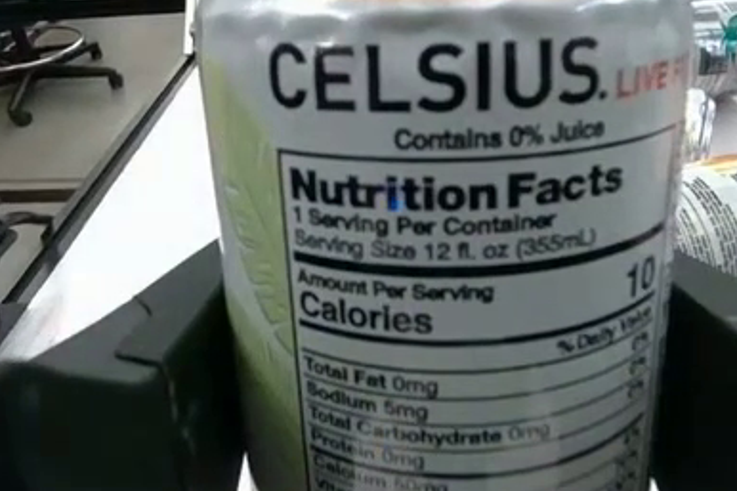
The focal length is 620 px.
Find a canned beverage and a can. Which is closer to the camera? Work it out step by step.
Canned beverage: pixel (734, 27), depth ≈ 32.7 cm
Can: pixel (445, 62), depth ≈ 5.4 cm
Depths: 5.4 < 32.7
Closer: can
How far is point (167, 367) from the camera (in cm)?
6.1
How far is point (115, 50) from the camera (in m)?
2.591
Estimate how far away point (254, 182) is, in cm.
6.5
